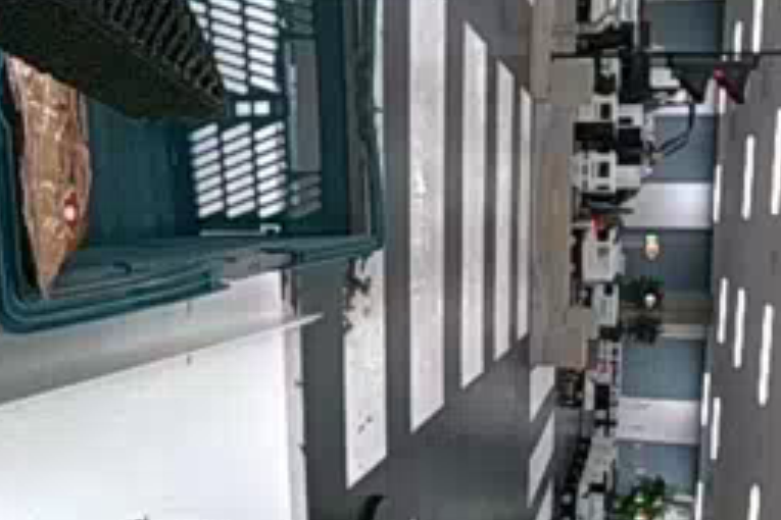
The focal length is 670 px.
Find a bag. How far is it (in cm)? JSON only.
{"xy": [56, 172], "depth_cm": 21.2}
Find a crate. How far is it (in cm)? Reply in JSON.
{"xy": [176, 270], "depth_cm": 27.2}
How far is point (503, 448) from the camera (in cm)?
565.7
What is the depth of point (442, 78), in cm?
353.9
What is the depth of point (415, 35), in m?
3.102
